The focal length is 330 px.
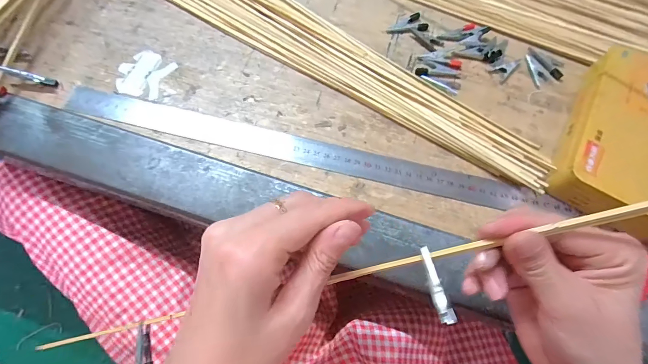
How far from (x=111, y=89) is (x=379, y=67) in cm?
27.7

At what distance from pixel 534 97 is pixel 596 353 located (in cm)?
27.1

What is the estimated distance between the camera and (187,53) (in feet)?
1.18

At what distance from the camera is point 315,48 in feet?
1.19

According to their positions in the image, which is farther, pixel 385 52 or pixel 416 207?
pixel 385 52

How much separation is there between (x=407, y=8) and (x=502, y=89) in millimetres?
149

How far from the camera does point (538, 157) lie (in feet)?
1.06

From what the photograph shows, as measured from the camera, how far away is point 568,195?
30.0 cm

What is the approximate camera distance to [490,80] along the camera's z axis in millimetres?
365

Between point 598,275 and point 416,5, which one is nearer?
point 598,275

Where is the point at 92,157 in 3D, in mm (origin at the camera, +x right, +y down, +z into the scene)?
(-214, -22, 307)

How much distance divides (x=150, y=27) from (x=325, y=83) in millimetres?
208

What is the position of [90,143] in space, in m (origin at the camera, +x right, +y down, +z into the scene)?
(-0.219, -0.036, 0.311)

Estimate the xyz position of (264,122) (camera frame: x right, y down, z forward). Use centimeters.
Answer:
(-5.9, -5.9, 33.2)

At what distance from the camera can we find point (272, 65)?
35.8 cm

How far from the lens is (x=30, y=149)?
1.020ft

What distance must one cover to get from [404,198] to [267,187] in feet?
0.42

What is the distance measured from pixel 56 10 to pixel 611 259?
0.55 metres

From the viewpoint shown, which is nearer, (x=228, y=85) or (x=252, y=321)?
(x=252, y=321)

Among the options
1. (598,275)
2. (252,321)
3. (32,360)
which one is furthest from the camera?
(32,360)

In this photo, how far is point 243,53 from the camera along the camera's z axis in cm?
36.1

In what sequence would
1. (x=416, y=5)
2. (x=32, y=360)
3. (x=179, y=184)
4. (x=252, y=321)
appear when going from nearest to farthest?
(x=252, y=321) < (x=179, y=184) < (x=416, y=5) < (x=32, y=360)

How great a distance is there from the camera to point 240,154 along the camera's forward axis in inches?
12.58
